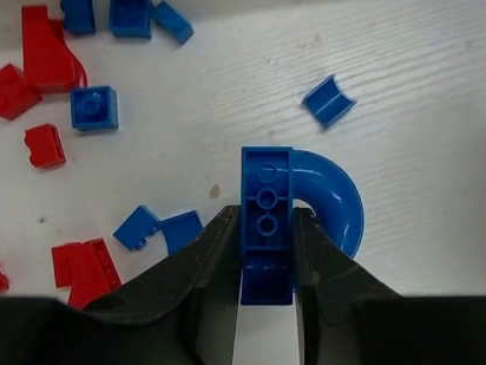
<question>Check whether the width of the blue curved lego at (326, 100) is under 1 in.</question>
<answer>yes</answer>
